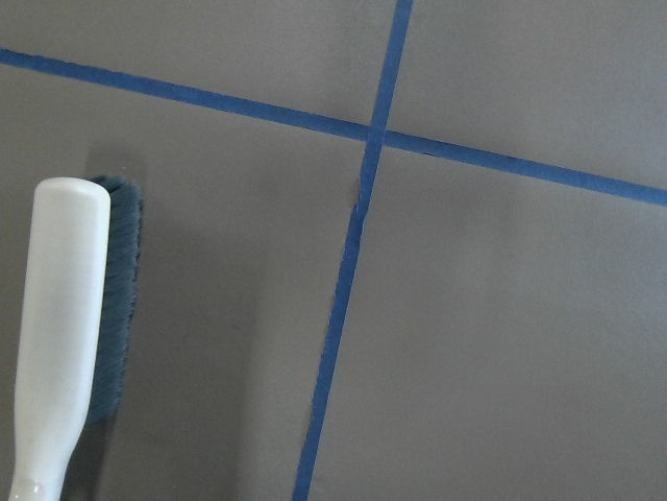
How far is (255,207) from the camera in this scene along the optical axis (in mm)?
309

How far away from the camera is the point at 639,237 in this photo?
315 mm

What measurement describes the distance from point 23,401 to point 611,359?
359mm

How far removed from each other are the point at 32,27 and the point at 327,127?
0.196m

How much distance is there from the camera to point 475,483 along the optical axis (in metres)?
0.318

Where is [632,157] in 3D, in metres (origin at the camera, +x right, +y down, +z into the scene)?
(0.194, -0.060, 0.313)

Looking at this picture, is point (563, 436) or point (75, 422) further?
point (563, 436)

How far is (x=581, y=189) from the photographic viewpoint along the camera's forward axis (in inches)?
12.32

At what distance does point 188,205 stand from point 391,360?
16.5 centimetres

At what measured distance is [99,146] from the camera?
305 mm

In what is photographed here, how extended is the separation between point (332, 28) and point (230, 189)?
0.396 feet

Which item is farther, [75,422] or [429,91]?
[429,91]

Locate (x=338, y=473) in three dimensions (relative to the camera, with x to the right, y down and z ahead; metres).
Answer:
(0.002, 0.147, 0.316)

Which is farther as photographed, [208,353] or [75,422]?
[208,353]

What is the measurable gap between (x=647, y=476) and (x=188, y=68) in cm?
40.4

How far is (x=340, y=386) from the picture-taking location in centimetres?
31.4

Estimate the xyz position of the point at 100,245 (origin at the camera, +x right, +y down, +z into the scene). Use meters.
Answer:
(-0.133, -0.002, 0.274)

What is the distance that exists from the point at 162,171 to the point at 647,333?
33.4cm

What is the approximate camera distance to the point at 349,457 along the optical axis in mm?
316

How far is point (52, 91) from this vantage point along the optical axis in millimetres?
303

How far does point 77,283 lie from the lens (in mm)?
267
